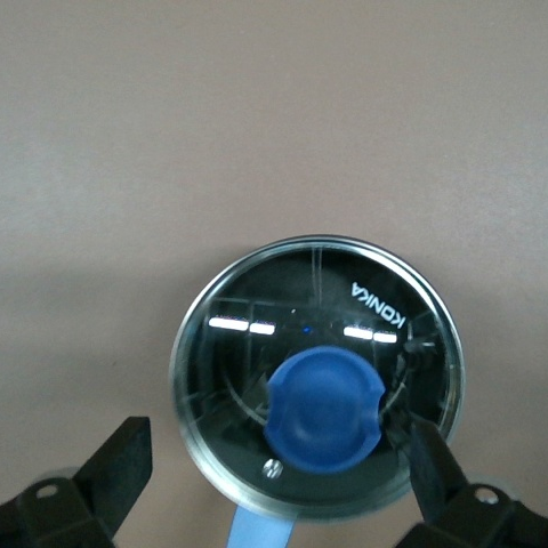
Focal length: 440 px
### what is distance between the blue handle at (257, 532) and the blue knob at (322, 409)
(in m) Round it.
Around 0.11 m, point to point.

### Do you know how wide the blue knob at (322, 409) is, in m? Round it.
It measures about 0.06 m.

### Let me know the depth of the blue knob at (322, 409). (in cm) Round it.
About 22 cm from the camera.

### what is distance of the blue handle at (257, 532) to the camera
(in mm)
Roughly 270 mm.

